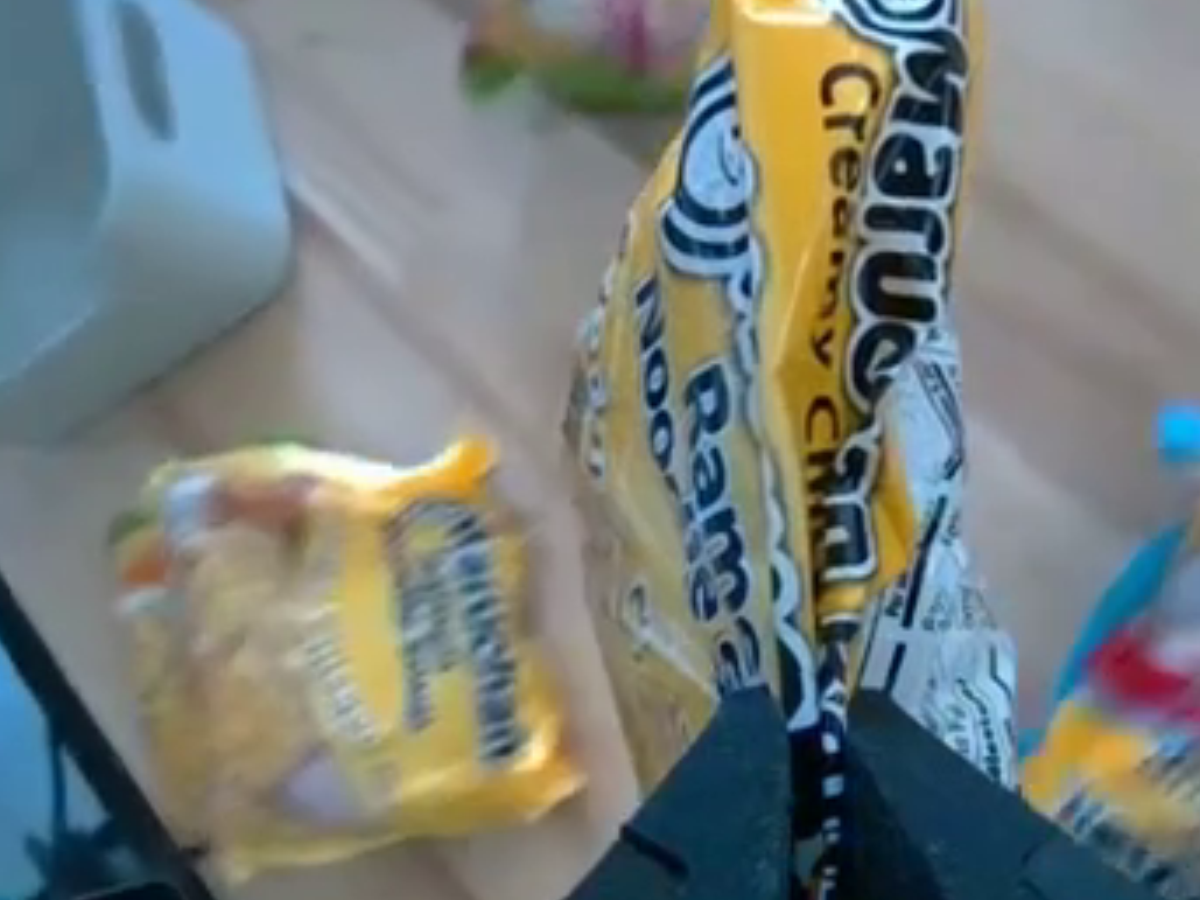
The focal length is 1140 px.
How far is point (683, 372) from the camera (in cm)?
11.1
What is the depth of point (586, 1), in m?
0.336
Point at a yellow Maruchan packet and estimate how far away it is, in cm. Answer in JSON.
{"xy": [320, 569], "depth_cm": 35.5}
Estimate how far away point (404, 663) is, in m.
0.348
